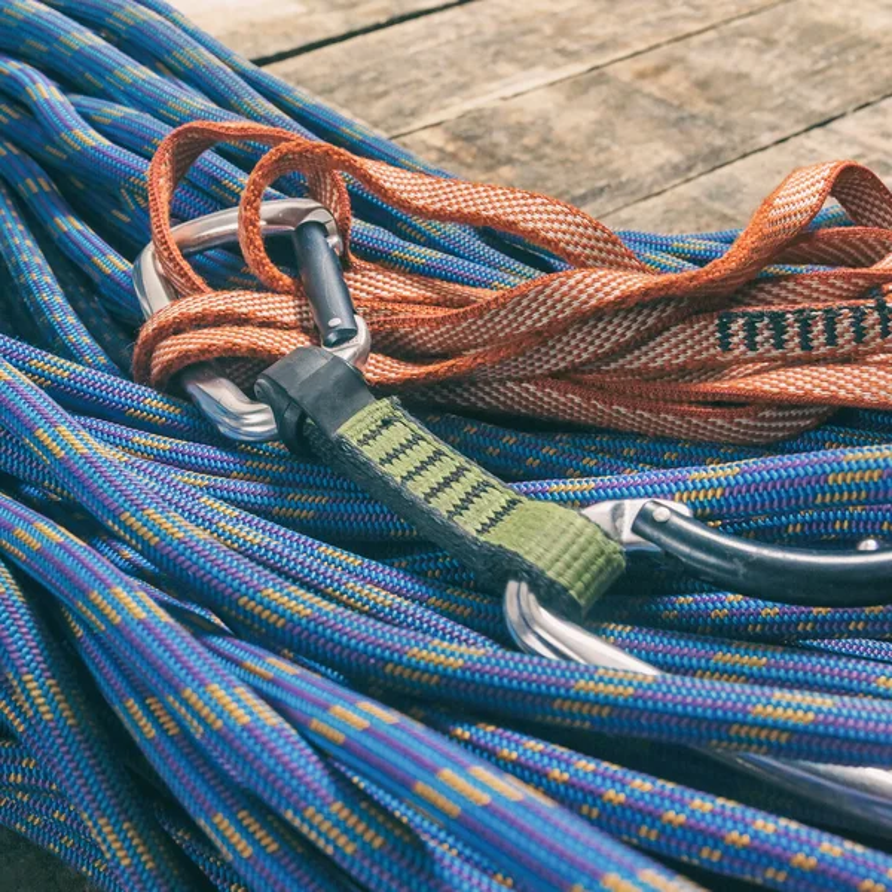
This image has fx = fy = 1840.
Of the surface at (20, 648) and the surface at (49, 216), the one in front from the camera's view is the surface at (20, 648).
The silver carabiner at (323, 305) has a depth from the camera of forty-eight centimetres.
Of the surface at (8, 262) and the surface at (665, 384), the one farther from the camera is the surface at (8, 262).
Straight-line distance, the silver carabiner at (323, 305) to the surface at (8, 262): twelve centimetres.
